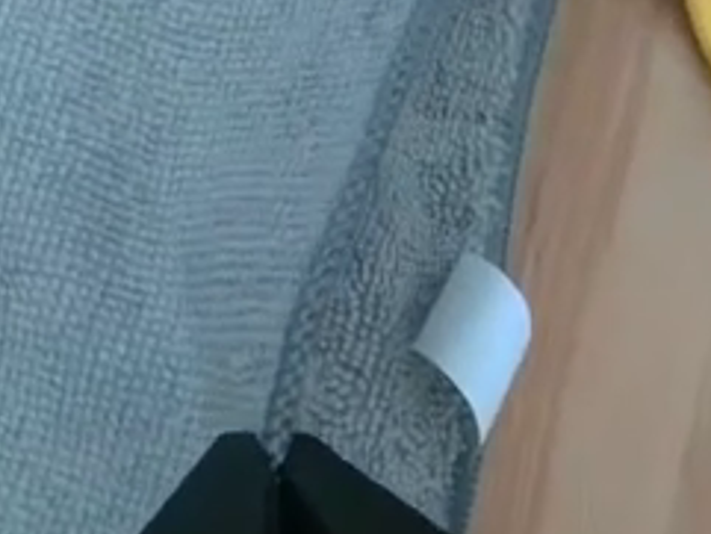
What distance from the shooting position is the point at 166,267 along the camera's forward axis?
15.1 cm

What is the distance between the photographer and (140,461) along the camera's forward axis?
0.473ft

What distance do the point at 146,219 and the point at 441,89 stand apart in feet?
0.190

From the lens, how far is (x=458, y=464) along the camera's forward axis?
161 millimetres

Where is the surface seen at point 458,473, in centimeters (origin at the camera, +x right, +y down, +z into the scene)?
(1.6, 3.4, 16.1)

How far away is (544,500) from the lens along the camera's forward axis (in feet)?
0.594

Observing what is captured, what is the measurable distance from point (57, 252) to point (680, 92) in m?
0.129

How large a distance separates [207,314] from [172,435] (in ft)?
0.065

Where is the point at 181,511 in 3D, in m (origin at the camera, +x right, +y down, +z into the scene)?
(-0.015, 0.021, 0.081)

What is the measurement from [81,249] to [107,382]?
22 millimetres

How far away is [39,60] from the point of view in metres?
0.150

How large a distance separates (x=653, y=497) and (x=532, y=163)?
6.6 cm

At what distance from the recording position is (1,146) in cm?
14.5

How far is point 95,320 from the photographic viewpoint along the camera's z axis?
146 millimetres

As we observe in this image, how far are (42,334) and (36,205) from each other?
0.068ft

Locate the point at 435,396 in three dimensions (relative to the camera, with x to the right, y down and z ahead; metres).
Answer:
(0.012, 0.022, 0.162)

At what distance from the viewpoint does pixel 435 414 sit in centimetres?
16.1

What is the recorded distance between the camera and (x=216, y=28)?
161mm
